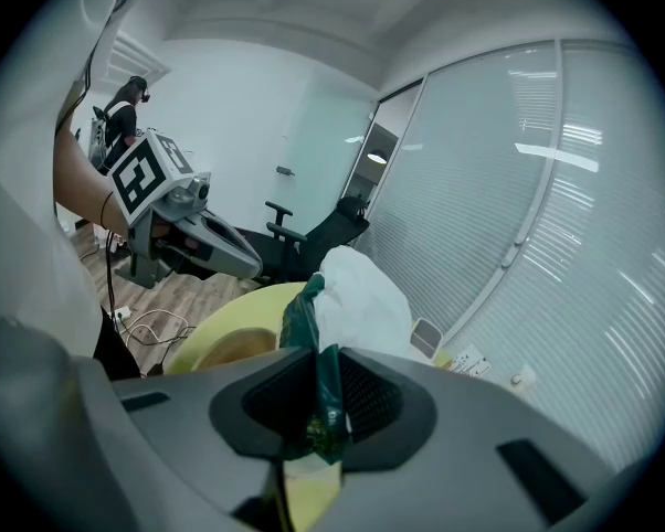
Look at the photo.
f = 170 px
Prompt: How far is the surface at [262, 231] from me, looking through this camera (meters)? Number only.
Response: 2.04

Prompt: Compute the depth of the surface at [396, 227] in camera coordinates. (in meters) Number only.
Response: 1.03

Prompt: Along the camera's optical axis, how much farther is the surface at [372, 128] than the surface at [324, 251] (meters)? Number only.
Response: 0.66

Prompt: Between the surface at [324, 251] and the surface at [262, 231], what's the distance (meters)? Number only.
Response: 1.29

